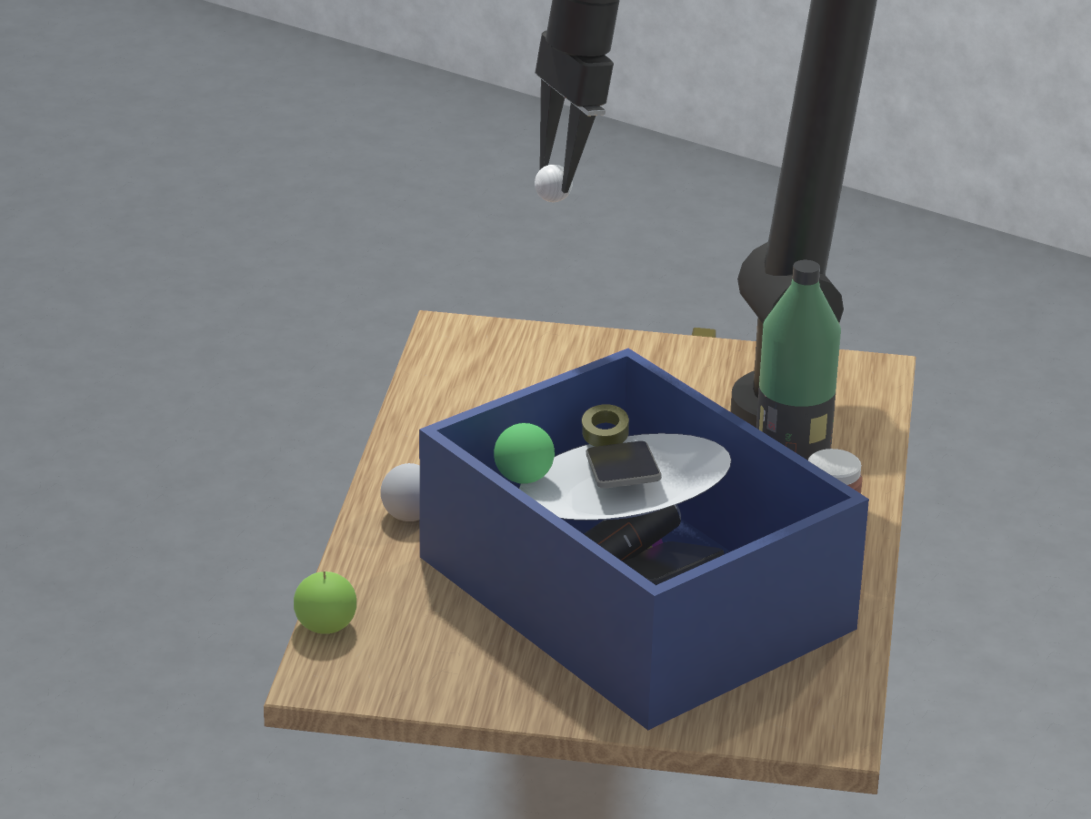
(1) How much distance separates the camera from the ball at (524, 453)?
Solution: The ball at (524, 453) sits about 10.4 feet away.
(2) Depth to the point at (565, 276), please.
Solution: Close to 18.9 feet.
(3) What is the Euclidean distance between the ball at (524, 453) and the bottle at (799, 366)?
Solution: 1.1 feet
(4) What's the depth to the bottle at (799, 366)?
Solution: Somewhere near 10.6 feet.
(5) Is the point at (833, 585) more than 5.5 feet from where the picture was taken? Reply YES or NO.
Solution: YES
